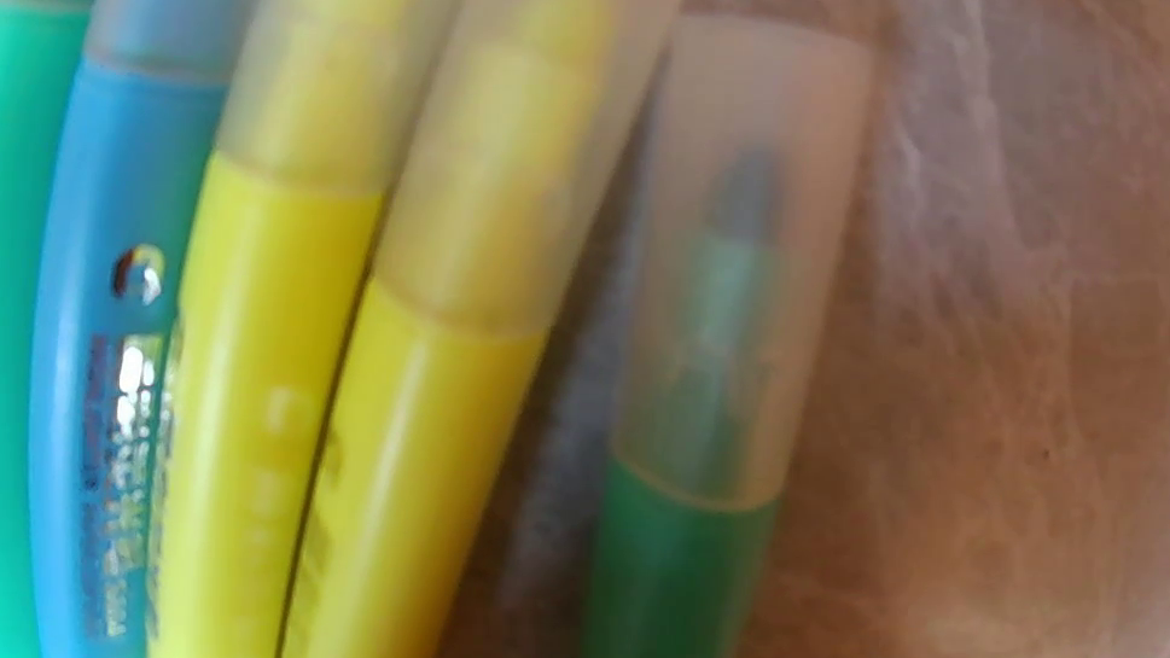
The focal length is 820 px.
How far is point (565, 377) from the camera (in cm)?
7.2
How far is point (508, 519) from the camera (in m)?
0.077
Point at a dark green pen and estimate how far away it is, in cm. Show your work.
Pixel: (661, 606)
Edges: (610, 463), (781, 491)
Size in pixels = sqrt((781 - 610)^2 + (491 - 463)^2) = 173 px
Actual size ≈ 1.5 cm
Depth = focal length * actual size / size in pixels = 820 * 1.5 / 173 = 7.1 cm
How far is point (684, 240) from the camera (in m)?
0.061
